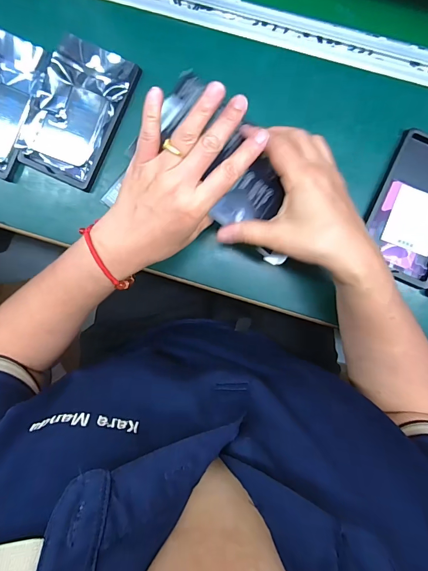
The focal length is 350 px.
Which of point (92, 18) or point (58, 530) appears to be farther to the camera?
point (92, 18)

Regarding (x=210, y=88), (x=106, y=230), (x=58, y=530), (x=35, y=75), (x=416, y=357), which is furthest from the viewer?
(x=35, y=75)

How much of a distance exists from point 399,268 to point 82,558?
15.50 inches

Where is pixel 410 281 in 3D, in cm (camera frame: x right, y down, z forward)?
(22.1, -0.9, 40.7)

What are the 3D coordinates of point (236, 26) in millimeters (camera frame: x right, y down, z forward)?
(27, -314, 393)

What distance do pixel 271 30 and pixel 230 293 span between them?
321 millimetres

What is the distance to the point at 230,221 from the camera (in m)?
0.325

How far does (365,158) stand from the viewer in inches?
15.61

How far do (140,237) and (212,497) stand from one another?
186 mm

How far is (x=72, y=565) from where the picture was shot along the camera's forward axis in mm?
164

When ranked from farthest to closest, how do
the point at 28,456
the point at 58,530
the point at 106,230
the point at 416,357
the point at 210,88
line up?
the point at 416,357
the point at 106,230
the point at 210,88
the point at 28,456
the point at 58,530

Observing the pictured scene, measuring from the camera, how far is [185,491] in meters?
0.205

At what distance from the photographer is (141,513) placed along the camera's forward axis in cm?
18.8

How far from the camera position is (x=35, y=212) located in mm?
405

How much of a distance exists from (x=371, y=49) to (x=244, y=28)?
15.3cm

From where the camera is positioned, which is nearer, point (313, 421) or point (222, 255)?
point (313, 421)

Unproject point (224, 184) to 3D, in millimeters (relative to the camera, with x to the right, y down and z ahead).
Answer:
(8, -84, 276)

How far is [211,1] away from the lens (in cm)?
39.0

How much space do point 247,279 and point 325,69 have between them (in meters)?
0.264

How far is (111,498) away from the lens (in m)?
0.185

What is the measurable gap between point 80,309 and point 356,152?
347 mm

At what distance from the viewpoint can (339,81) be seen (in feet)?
1.302
